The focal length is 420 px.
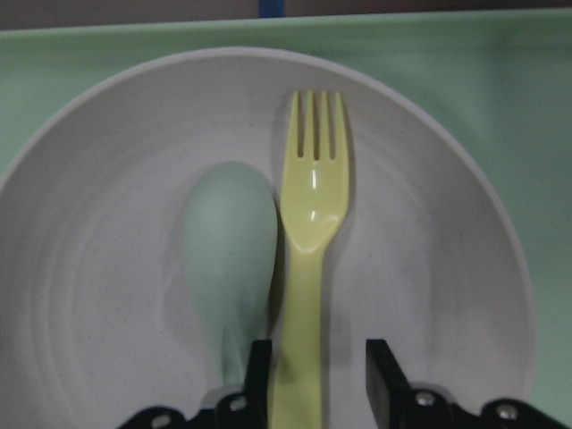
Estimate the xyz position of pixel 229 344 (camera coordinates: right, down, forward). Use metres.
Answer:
(-0.021, 0.048, 0.153)

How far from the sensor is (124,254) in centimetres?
16.5

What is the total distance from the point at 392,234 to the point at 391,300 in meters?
0.026

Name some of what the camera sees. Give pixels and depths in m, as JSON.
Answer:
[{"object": "spoon", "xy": [231, 233], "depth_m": 0.150}, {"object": "tray", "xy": [536, 134], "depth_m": 0.157}, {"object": "plate", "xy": [428, 267], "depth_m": 0.157}, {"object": "fork", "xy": [313, 206], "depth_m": 0.153}]

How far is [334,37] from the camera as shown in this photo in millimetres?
157

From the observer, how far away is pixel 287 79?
0.466 feet

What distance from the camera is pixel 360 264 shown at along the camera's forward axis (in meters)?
0.162

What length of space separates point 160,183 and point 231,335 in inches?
2.52

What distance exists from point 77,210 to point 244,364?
8.6 cm

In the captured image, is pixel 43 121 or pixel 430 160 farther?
pixel 43 121

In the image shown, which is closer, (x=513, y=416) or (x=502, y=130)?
(x=513, y=416)

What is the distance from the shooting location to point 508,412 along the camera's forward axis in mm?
102

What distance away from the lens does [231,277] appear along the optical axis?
14.8 cm

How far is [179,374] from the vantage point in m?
0.170

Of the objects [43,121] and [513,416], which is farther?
[43,121]

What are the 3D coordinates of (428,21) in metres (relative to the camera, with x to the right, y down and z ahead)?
(0.052, -0.072, 0.153)

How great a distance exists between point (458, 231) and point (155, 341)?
12.6 centimetres

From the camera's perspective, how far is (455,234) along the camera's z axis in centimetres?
15.0
